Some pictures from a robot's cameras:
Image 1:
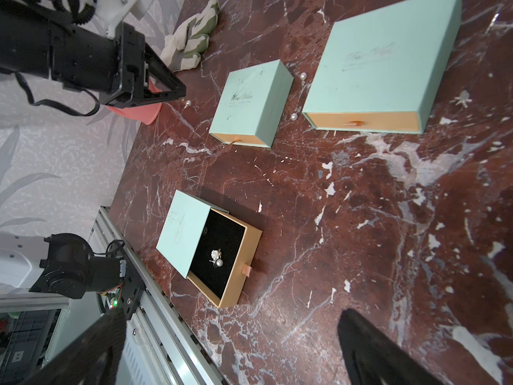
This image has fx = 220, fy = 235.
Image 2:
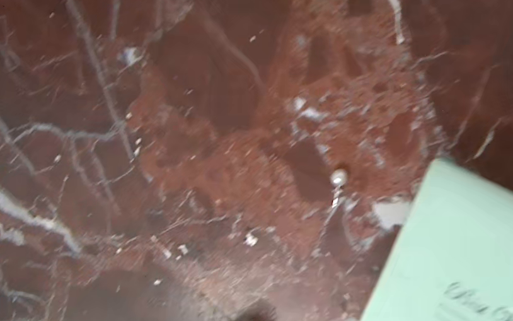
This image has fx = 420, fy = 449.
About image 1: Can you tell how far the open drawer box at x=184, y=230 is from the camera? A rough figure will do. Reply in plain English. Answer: Its depth is about 29 cm.
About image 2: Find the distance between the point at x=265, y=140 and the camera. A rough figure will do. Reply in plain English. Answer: 23 cm.
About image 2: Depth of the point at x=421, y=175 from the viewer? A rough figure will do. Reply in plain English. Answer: Estimated at 19 cm.
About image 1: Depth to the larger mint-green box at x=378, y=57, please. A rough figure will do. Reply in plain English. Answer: 19 cm or so.
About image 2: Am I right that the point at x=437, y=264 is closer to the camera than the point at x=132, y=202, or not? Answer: yes
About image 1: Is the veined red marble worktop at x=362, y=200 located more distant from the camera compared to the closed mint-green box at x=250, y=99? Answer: no
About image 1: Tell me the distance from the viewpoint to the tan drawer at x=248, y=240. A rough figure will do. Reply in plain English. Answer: It's roughly 24 cm from the lens.
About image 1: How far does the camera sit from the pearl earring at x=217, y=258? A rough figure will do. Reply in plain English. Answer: 26 cm.
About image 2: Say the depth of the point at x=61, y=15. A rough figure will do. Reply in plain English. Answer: Approximately 29 cm.
